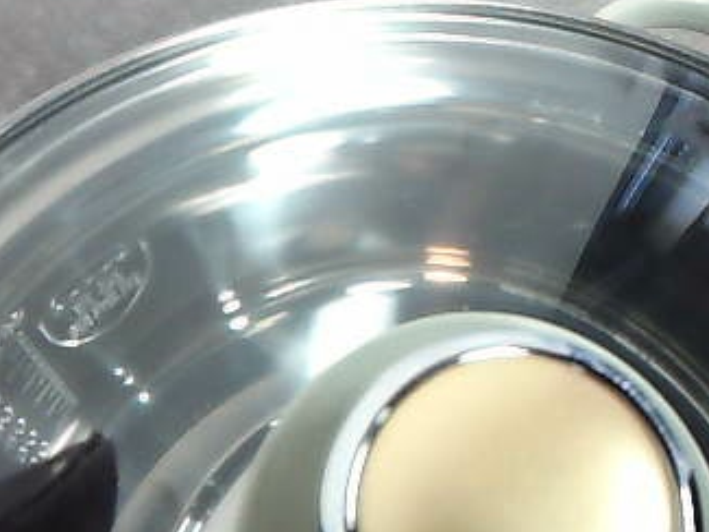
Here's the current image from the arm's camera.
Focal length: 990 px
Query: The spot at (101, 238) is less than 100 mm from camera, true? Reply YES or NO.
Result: NO
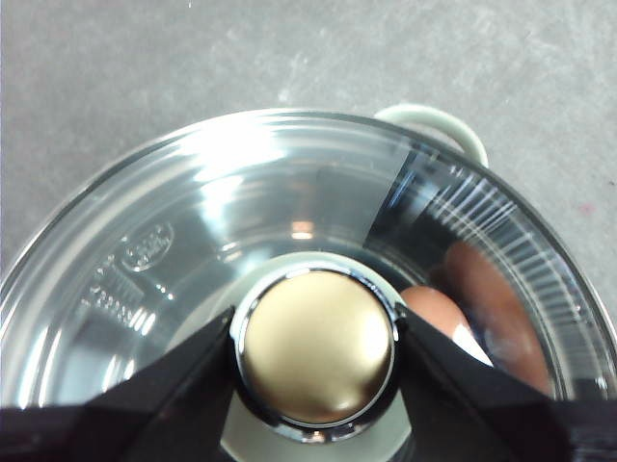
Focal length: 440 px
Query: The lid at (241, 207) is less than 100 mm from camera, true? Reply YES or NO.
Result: NO
